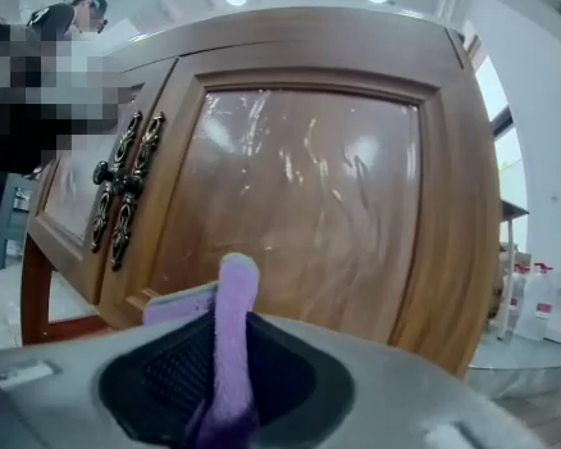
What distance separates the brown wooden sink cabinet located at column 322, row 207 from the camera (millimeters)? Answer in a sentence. The distance between the camera and the brown wooden sink cabinet located at column 322, row 207 comes out to 119 millimetres.
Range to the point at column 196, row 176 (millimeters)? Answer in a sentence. Relative to the camera, the point at column 196, row 176 sits at a depth of 133 millimetres.
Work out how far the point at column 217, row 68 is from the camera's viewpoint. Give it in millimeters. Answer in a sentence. The camera is separated from the point at column 217, row 68 by 137 millimetres.
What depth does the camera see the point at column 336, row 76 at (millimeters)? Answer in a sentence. From the viewpoint of this photo, the point at column 336, row 76 is 123 millimetres away.
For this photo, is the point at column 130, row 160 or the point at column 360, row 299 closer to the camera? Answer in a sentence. Of the point at column 360, row 299 and the point at column 130, row 160, the one nearer the lens is the point at column 360, row 299.
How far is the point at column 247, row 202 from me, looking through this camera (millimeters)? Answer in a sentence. The distance between the lens and the point at column 247, row 202 is 126 millimetres.
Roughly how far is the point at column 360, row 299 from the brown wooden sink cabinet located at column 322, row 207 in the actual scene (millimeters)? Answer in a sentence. Measured in 3D, the distance from the point at column 360, row 299 to the brown wooden sink cabinet located at column 322, row 207 is 58 millimetres.
